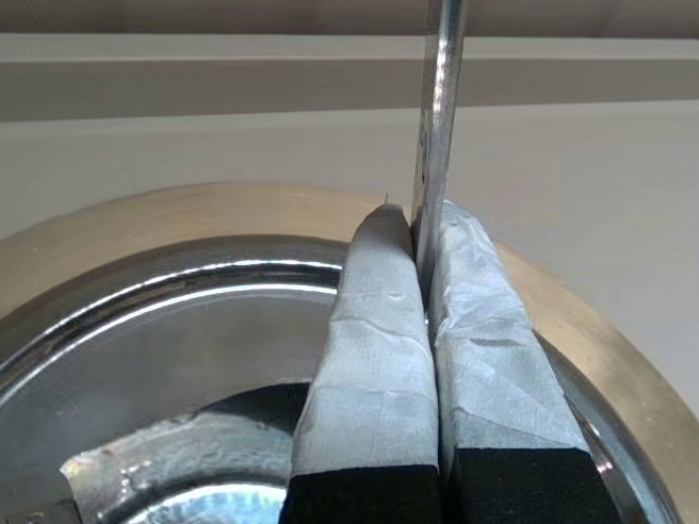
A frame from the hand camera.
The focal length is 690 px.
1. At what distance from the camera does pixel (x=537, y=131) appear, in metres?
roughly 0.353 metres
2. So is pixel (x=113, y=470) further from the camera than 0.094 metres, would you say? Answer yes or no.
yes
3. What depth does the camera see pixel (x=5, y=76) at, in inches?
roughly 10.5 inches
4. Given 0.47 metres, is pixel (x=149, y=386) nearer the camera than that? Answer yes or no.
yes
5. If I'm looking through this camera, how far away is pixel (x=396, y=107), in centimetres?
roughly 33.7 centimetres
